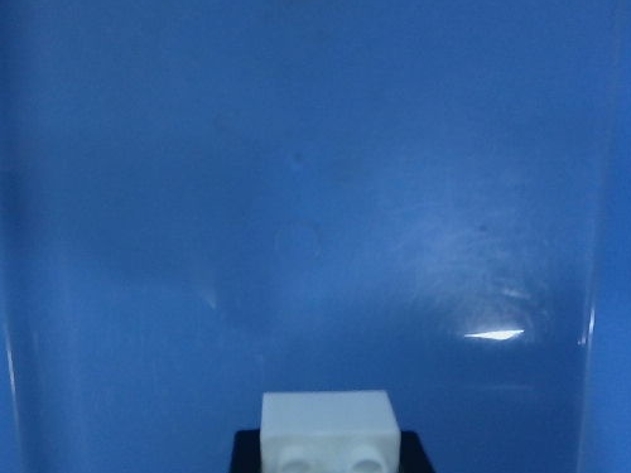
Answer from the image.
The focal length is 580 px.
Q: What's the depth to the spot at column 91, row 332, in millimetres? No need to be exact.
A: 205 millimetres
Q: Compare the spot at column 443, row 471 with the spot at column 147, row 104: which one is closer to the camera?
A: the spot at column 147, row 104
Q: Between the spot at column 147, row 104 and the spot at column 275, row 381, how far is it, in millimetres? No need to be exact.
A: 107 millimetres
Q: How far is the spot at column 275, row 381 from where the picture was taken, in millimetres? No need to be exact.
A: 212 millimetres
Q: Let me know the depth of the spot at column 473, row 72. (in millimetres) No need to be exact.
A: 197 millimetres
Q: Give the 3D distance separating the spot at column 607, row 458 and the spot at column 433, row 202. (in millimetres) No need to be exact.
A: 120 millimetres
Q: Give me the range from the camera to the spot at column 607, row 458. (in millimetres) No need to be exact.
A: 223 millimetres
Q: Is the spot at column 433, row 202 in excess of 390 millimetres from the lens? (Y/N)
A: N
